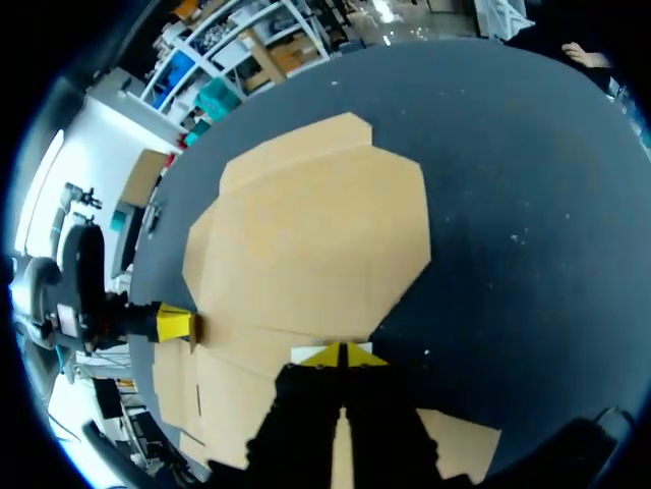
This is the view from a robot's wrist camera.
[request] What's nearer the camera in this picture, the point at (172, 211) or the point at (495, 154)?
A) the point at (495, 154)
B) the point at (172, 211)
[reply] A)
[request] Estimate depth: the point at (183, 273).
A) 0.20 m
B) 0.08 m
C) 0.13 m
D) 0.32 m
[reply] A)
[request] Work out how far the point at (206, 248) is from the camera's viewpoint.
A) 0.21 m
B) 0.33 m
[reply] A)
[request] The point at (177, 140) — depth?
A) 2.12 m
B) 3.13 m
[reply] A)
[request] Need depth of the point at (436, 310) from the camera.
A) 0.11 m
B) 0.19 m
C) 0.35 m
[reply] A)
[request] What is the distance between the camera and the point at (442, 111)?
A) 0.06 m
B) 0.13 m
[reply] B)
[request] How far would I have to move to get from the point at (495, 154) to the point at (436, 310) in a straight line?
A) 0.12 m
B) 0.04 m
C) 0.19 m
D) 0.07 m
[reply] A)
